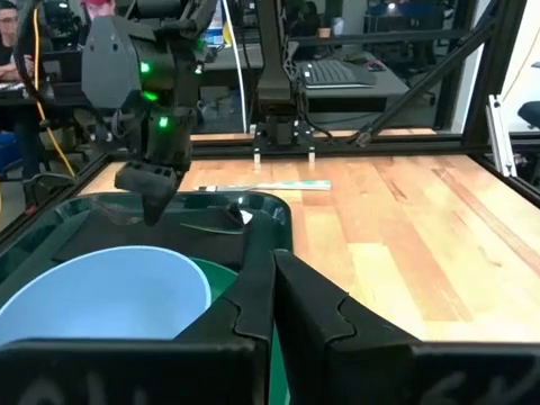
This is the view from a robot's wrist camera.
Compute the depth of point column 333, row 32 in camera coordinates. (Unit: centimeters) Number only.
356.3

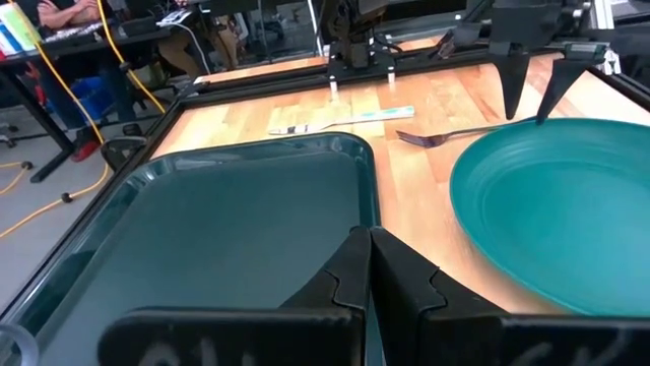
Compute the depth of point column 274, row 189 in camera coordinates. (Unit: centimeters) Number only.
42.3

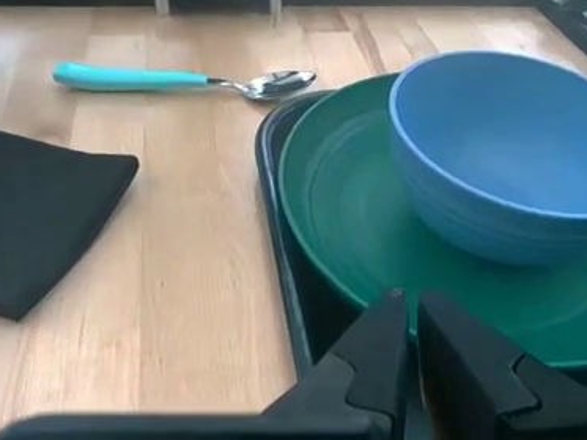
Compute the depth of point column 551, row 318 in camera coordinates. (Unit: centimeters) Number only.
26.3

